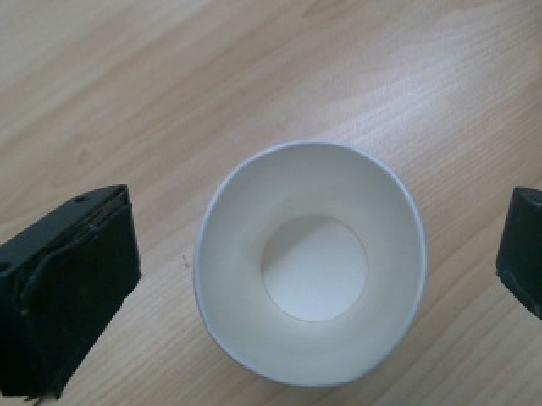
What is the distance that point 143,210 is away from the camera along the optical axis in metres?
0.210

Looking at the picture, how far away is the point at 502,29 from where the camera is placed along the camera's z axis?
20.1 cm

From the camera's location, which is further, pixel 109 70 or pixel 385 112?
pixel 109 70

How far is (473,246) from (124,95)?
21.5 centimetres

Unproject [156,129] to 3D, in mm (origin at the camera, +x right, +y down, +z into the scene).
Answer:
(-66, -43, 219)

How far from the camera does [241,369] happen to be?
0.603 ft

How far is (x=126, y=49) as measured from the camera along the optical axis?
234 mm

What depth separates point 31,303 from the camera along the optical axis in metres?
0.061

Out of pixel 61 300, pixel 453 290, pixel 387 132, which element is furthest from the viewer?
pixel 387 132

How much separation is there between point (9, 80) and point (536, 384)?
0.340m

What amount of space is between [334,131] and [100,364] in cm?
17.5

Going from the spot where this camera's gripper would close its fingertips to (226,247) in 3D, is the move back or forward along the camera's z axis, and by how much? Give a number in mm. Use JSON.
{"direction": "forward", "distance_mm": 23}

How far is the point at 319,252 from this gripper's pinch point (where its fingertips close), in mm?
83

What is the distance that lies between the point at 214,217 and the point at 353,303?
0.097m

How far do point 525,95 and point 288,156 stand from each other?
154 mm

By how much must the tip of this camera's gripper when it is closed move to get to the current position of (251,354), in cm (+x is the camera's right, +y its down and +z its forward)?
(-2.3, 4.5, 0.3)

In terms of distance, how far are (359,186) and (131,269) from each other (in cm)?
8.6

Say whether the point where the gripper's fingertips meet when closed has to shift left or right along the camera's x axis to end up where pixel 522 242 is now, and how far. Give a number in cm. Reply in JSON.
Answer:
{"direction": "right", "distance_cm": 4.1}

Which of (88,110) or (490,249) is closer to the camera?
(490,249)

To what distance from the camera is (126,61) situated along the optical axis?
0.762 feet

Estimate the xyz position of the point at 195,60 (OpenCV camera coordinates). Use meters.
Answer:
(-0.045, -0.087, 0.225)

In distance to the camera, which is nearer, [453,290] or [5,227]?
[453,290]

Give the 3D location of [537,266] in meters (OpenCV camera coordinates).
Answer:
(0.059, 0.014, 0.077)

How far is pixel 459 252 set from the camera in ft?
0.587

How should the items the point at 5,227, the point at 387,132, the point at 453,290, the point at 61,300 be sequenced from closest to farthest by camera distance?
the point at 61,300, the point at 453,290, the point at 387,132, the point at 5,227

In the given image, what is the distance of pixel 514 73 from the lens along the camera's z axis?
194 millimetres

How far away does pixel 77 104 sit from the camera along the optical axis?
23.1cm
